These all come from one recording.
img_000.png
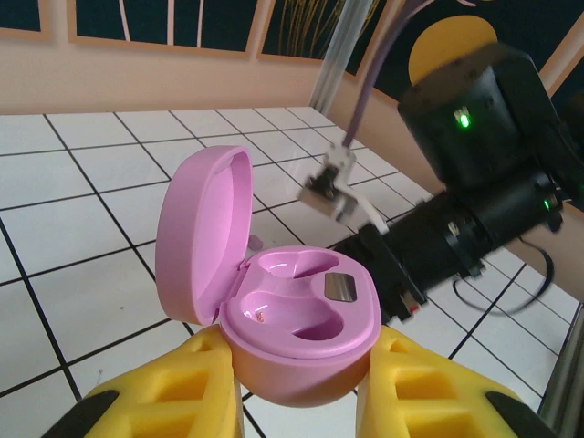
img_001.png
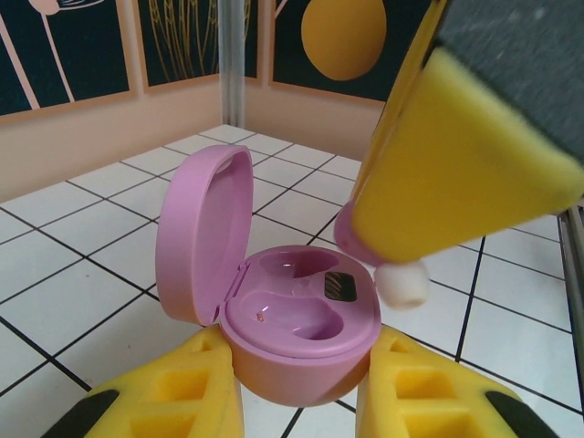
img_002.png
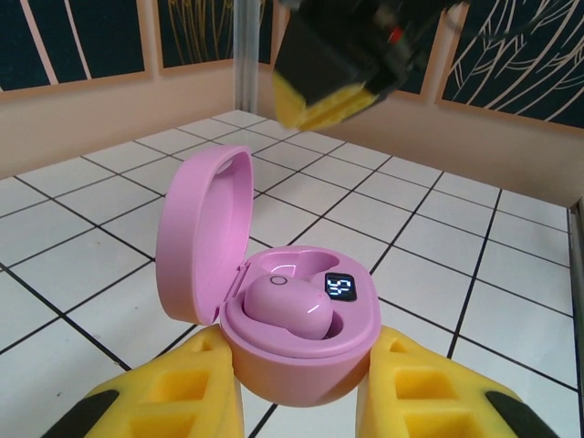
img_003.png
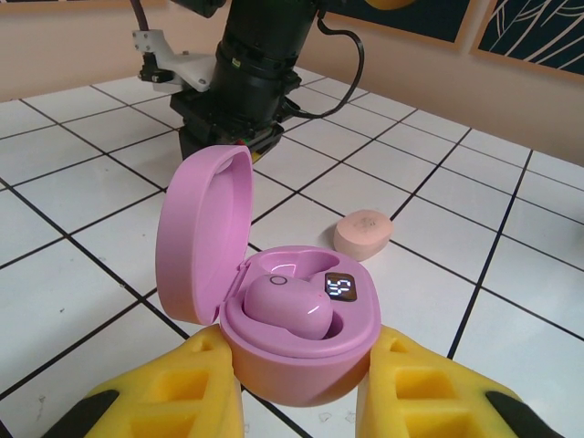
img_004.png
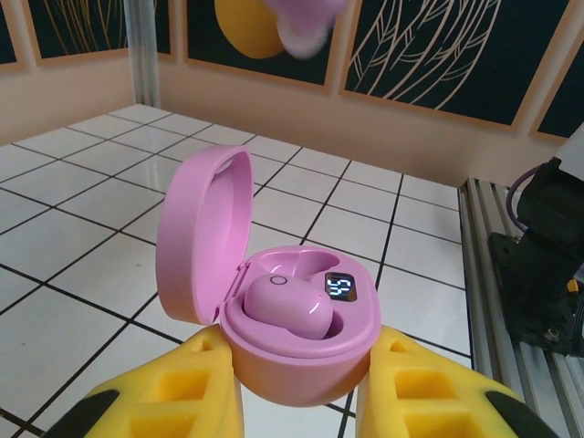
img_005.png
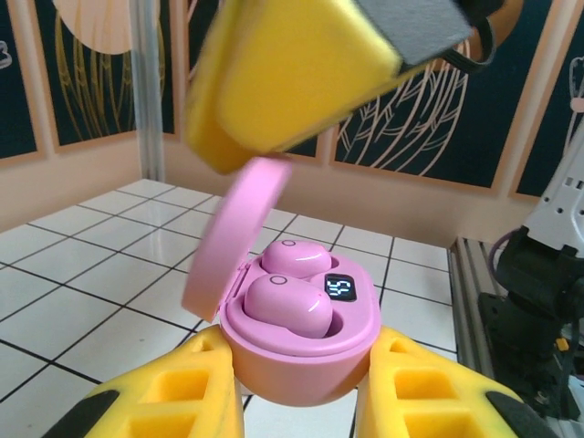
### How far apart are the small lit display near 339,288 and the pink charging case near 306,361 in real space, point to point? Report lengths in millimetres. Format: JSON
{"answer_mm": 29}

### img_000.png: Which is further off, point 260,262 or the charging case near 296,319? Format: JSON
{"answer": "point 260,262"}

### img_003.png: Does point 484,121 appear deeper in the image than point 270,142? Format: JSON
{"answer": true}

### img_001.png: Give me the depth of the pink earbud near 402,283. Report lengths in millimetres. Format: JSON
{"answer_mm": 81}

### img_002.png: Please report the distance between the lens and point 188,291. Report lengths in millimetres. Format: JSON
{"answer_mm": 70}

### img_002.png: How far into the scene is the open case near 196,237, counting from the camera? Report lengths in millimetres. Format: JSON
{"answer_mm": 67}

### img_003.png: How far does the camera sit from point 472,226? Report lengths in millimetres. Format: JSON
{"answer_mm": 390}

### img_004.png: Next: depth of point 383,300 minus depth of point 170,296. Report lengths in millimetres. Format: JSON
{"answer_mm": 311}

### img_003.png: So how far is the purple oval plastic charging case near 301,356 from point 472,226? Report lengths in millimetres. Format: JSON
{"answer_mm": 374}

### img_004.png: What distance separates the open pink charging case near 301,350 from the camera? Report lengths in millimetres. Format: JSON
{"answer_mm": 73}

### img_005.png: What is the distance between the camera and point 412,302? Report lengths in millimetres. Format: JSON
{"answer_mm": 510}

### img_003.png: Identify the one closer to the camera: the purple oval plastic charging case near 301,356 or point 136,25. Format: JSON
{"answer": "purple oval plastic charging case near 301,356"}

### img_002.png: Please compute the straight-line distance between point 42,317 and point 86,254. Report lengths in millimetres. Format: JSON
{"answer_mm": 88}

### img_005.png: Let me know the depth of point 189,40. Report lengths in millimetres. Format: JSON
{"answer_mm": 771}

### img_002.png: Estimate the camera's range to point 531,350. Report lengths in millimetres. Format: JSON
{"answer_mm": 329}

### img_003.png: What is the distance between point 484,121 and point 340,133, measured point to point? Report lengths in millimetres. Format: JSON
{"answer_mm": 319}

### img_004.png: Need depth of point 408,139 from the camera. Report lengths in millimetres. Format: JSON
{"answer_mm": 706}

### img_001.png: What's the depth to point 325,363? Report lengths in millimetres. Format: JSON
{"answer_mm": 72}

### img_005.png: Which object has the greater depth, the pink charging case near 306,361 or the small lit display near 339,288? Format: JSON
{"answer": "small lit display"}

